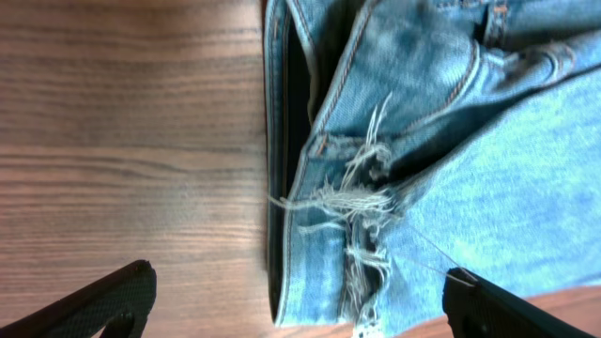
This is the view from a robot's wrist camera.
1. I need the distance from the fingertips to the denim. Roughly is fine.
6 cm
